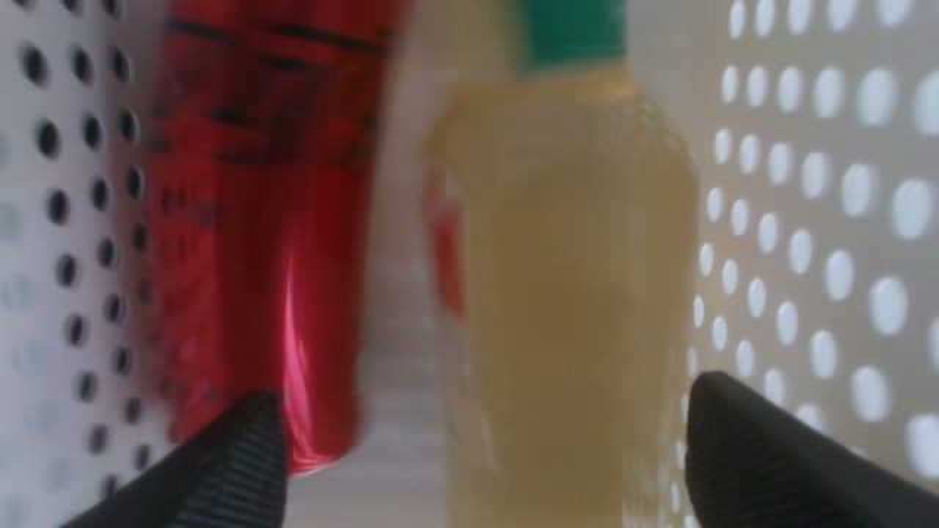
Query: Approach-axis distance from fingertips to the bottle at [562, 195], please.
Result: 91 mm
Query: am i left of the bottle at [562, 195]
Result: yes
